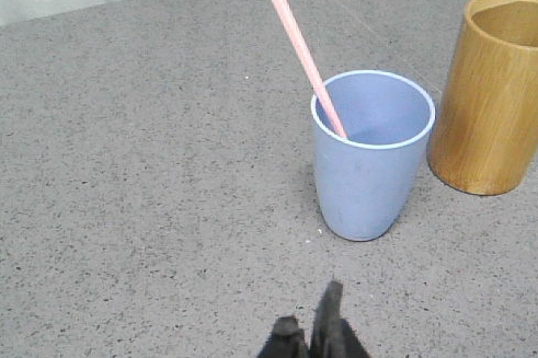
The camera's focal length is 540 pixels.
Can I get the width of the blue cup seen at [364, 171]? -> 69 mm.
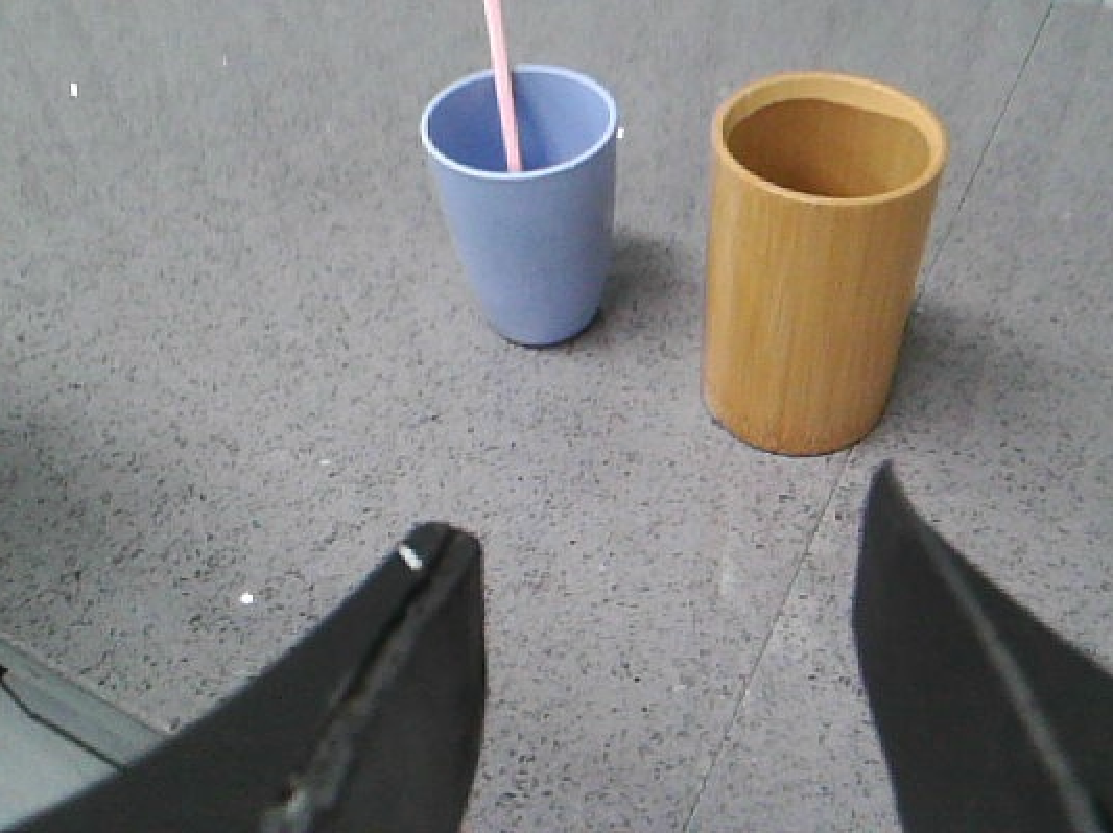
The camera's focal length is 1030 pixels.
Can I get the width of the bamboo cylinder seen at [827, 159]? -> 75 mm.
